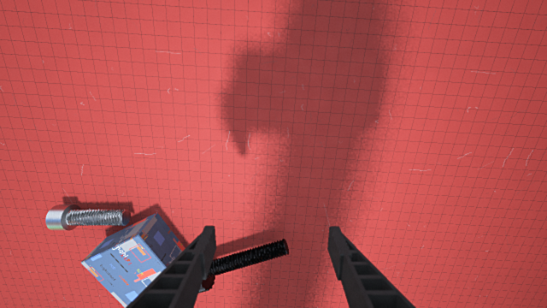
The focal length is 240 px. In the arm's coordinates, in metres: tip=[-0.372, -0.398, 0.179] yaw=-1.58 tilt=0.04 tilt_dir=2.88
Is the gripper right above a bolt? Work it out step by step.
Bolt: pixel (244, 261)
Going straight down, the gripper lands at: (273, 176)
Offset right in the image ≈ -0.028 m
Offset up in the image ≈ -0.080 m
Image right, in the arm's axes = (cos(yaw), sin(yaw)) = (cos(-1.58), sin(-1.58)) = (-0.009, -1.000)
Image up, in the arm's axes = (-sin(yaw), cos(yaw)) = (1.000, -0.009)
Move = offset right * image right + offset up * image up = -0.028 * (-0.009, -1.000) + (-0.080) * (1.000, -0.009) = (-0.080, 0.029) m
Goal = tip + move = (-0.372, -0.398) + (-0.080, 0.029) = (-0.452, -0.369) m
Distance to move = sqrt((-0.080)^2 + 0.029^2) = 0.085 m
Lined up (within 0.02 m)? 0.085 >= 0.02, so no
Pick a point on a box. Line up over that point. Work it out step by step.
Box: pixel (133, 257)
Going straight down, the gripper lands at: (273, 176)
Offset right in the image ≈ -0.128 m
Offset up in the image ≈ -0.067 m
Image right, in the arm's axes = (cos(yaw), sin(yaw)) = (cos(-1.58), sin(-1.58)) = (-0.009, -1.000)
Image up, in the arm's axes = (-sin(yaw), cos(yaw)) = (1.000, -0.009)
Move = offset right * image right + offset up * image up = -0.128 * (-0.009, -1.000) + (-0.067) * (1.000, -0.009) = (-0.066, 0.129) m
Goal = tip + move = (-0.372, -0.398) + (-0.066, 0.129) = (-0.438, -0.269) m
Distance to move = sqrt((-0.066)^2 + 0.129^2) = 0.145 m
Already lined up (within 0.02 m)? 0.145 >= 0.02, so no
